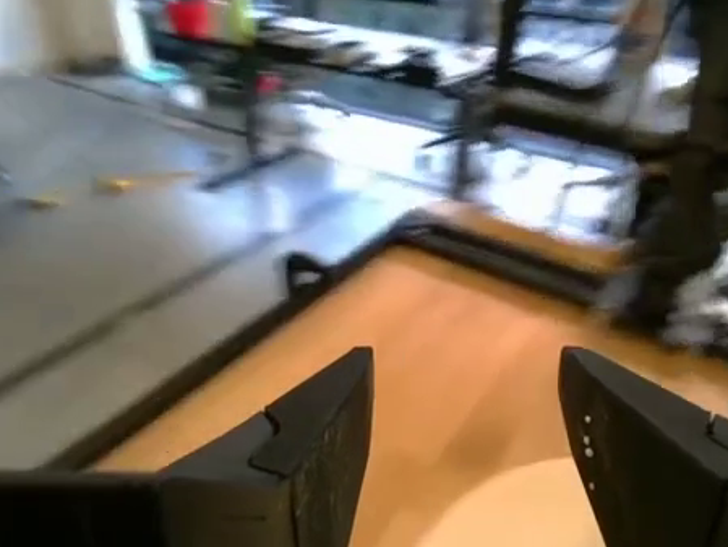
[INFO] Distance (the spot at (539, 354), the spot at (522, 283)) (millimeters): 141
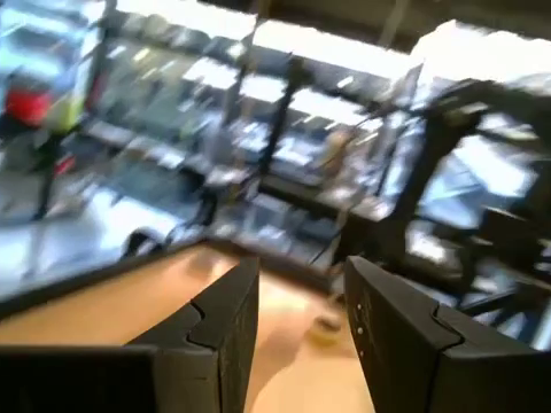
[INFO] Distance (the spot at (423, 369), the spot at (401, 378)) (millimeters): 10
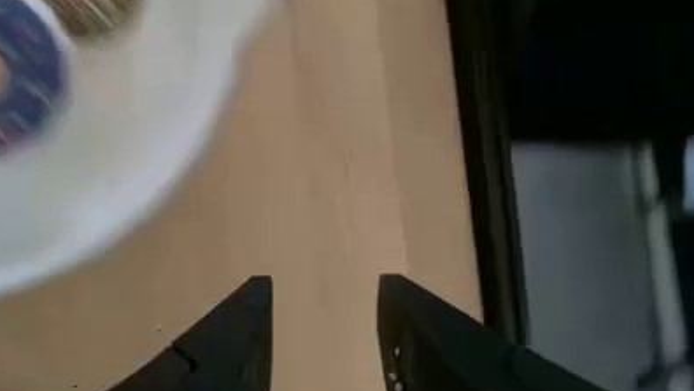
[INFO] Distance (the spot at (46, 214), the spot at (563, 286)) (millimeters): 258
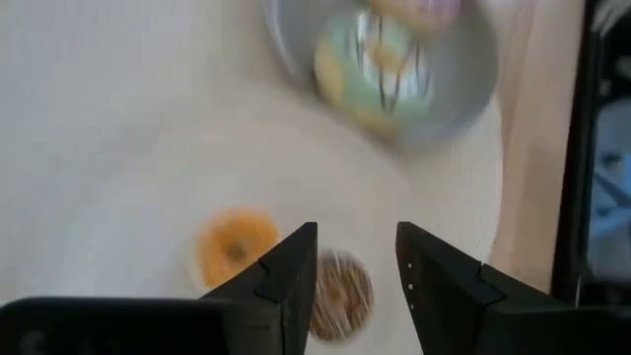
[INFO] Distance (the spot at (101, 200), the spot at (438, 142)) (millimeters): 216
